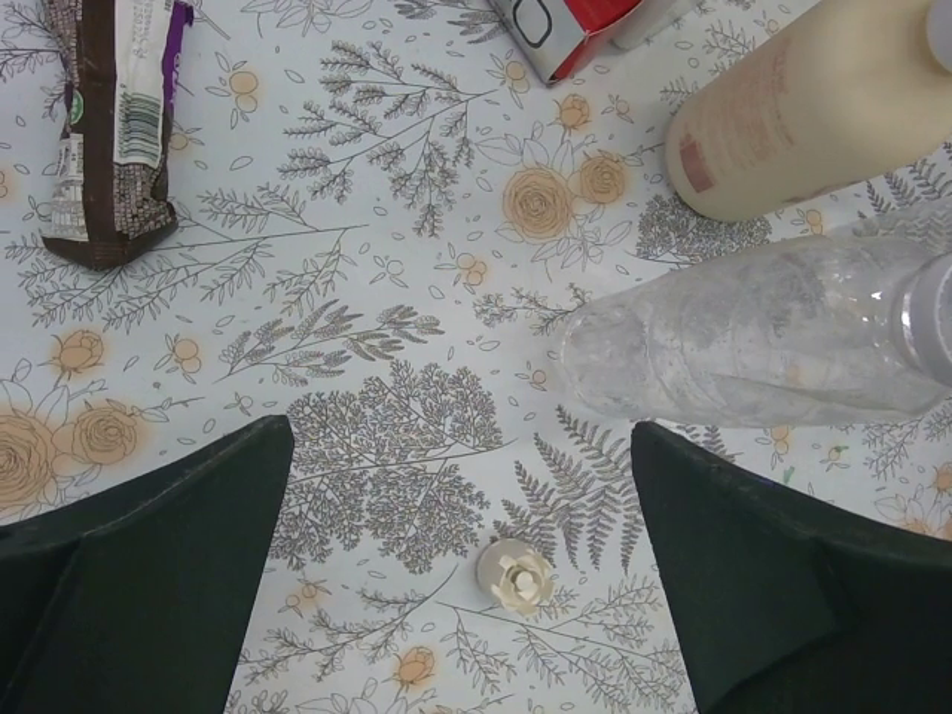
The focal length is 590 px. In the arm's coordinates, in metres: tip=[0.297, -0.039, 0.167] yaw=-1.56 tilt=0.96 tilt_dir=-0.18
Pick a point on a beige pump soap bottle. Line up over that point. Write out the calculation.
Beige pump soap bottle: at (838, 103)
Going straight down, the gripper lands at: (387, 413)
Gap right in the image ≈ 0.157 m
Gap up in the image ≈ 0.123 m
Image right, in the arm's axes = (cos(yaw), sin(yaw)) = (cos(-1.56), sin(-1.56)) = (0.011, -1.000)
Image up, in the arm's axes = (-sin(yaw), cos(yaw)) = (1.000, 0.011)
Move = gap right × image right + gap up × image up = 0.157 × (0.011, -1.000) + 0.123 × (1.000, 0.011) = (0.125, -0.156) m
Goal = tip + move = (0.297, -0.039) + (0.125, -0.156) = (0.422, -0.195) m
Length of the move = √(0.125² + (-0.156)²) = 0.200 m
Lined up before moving (within 0.02 m)? 0.200 ≥ 0.02, so no
